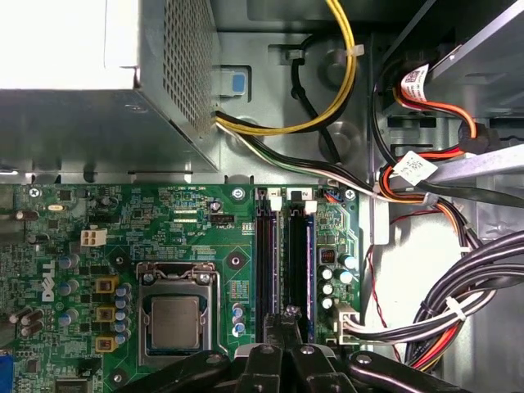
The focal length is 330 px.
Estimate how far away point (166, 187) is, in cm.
21.2
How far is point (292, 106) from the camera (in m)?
0.225
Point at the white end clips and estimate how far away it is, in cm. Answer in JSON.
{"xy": [276, 203], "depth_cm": 19.2}
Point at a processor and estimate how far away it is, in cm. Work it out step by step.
Position in the image: (177, 321)
Opposite edges: (175, 295), (175, 350)
Span in the image = 350 - 295 = 55 px
Real span ~ 3.4 cm
Distance = focal length * real span / span in the image = 330 * 3.4 / 55 = 20.4 cm
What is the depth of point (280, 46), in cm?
22.7
